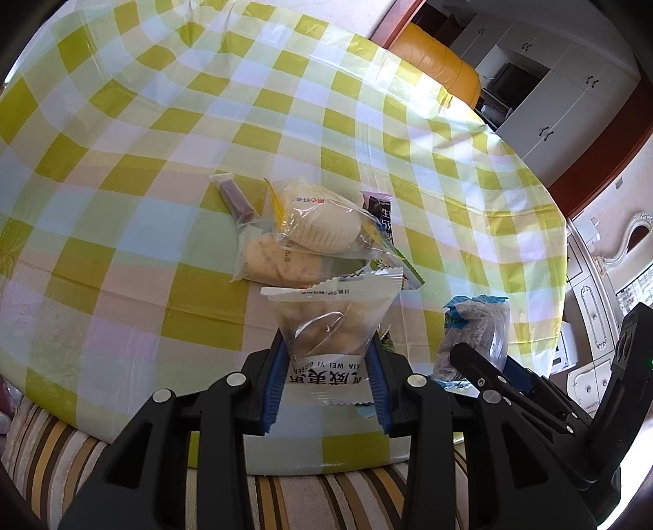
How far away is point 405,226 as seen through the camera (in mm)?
303

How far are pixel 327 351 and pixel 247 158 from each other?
0.23 meters

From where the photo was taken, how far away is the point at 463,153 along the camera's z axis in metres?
0.44

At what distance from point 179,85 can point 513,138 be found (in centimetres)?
238.8

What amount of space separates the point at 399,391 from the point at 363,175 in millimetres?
305

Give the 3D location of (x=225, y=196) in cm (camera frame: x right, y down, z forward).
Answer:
(-8.9, -6.5, 20.1)

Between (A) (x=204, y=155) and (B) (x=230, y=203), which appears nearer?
(B) (x=230, y=203)

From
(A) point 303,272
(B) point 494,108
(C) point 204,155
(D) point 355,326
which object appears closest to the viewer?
(D) point 355,326

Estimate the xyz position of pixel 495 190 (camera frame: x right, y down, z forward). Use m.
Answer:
(0.353, -0.170, 0.422)

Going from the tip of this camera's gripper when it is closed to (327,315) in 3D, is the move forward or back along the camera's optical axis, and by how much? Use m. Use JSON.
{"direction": "back", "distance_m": 0.023}

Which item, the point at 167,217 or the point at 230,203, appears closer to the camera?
the point at 167,217

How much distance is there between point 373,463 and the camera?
0.480 ft

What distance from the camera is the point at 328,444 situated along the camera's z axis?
0.14 meters

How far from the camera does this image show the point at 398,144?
40.3 cm

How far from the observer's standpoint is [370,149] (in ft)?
1.21

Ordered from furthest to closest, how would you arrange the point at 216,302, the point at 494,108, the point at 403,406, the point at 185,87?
the point at 494,108 > the point at 185,87 > the point at 216,302 > the point at 403,406

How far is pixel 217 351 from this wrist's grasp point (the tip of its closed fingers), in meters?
0.07

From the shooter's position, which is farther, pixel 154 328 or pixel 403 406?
pixel 154 328

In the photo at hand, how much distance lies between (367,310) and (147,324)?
13.9cm

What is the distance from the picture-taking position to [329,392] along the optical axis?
0.349ft

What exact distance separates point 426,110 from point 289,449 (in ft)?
2.04

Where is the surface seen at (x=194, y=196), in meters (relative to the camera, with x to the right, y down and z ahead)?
(-0.118, -0.067, 0.194)

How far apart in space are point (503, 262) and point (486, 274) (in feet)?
0.24

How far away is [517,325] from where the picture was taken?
1.068ft

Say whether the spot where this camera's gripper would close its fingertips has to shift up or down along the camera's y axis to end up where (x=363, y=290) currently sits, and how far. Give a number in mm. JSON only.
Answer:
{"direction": "up", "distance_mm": 27}

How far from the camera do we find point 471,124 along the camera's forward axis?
0.46 metres

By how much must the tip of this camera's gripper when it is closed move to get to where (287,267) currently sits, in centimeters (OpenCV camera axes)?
(-2.8, -3.8, 4.9)
